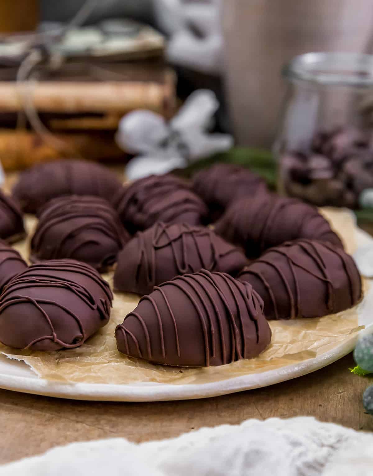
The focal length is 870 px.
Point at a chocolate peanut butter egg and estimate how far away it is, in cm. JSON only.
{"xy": [196, 322], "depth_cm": 35.9}
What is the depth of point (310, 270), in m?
0.395
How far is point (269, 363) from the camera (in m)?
0.361
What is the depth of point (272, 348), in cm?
37.6
